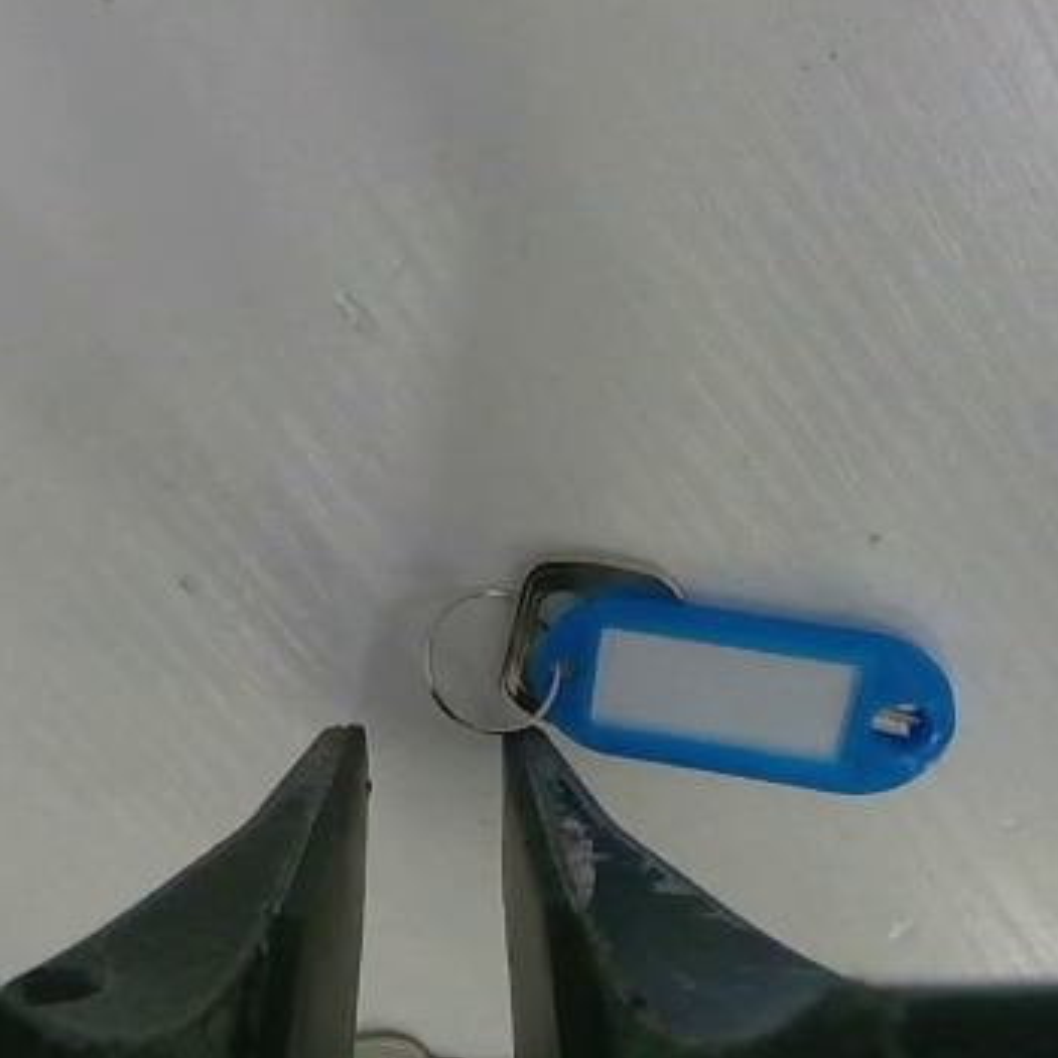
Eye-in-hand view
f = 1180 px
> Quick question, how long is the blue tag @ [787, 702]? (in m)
0.050 m.
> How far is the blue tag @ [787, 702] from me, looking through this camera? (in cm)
14.0 cm.
